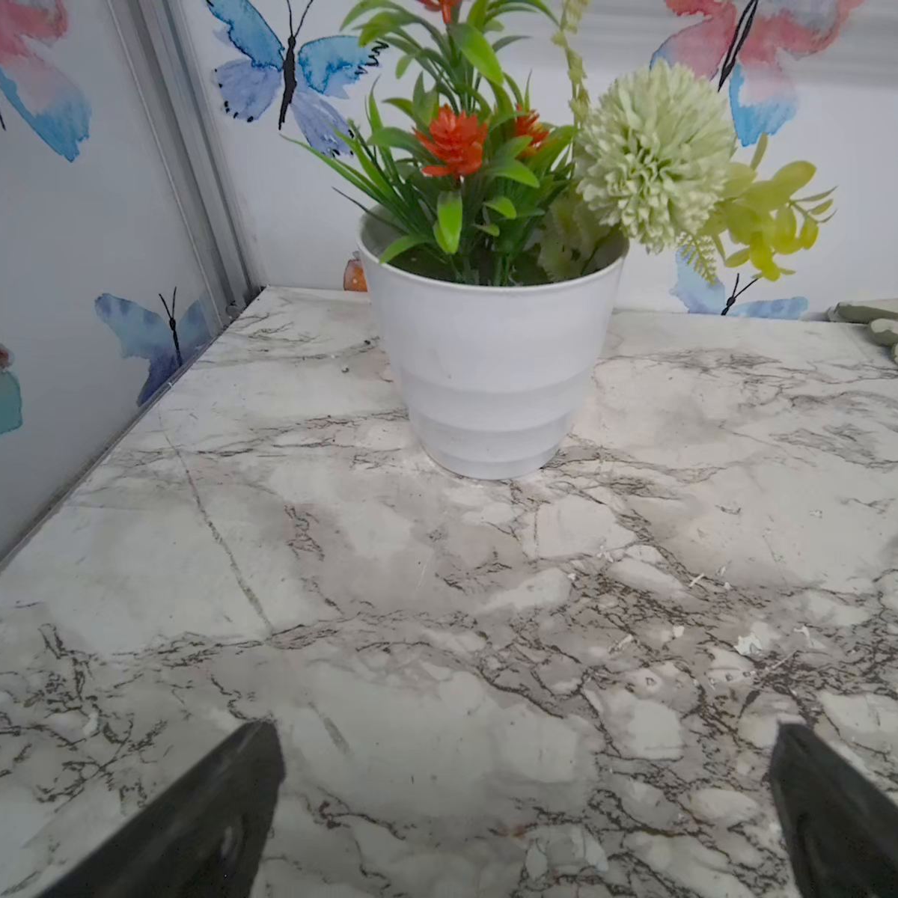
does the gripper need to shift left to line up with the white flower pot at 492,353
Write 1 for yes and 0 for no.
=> 1
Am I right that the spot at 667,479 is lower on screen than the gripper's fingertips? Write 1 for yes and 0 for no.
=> 0
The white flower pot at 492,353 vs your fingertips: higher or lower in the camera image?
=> higher
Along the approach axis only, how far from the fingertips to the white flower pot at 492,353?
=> approx. 15 cm
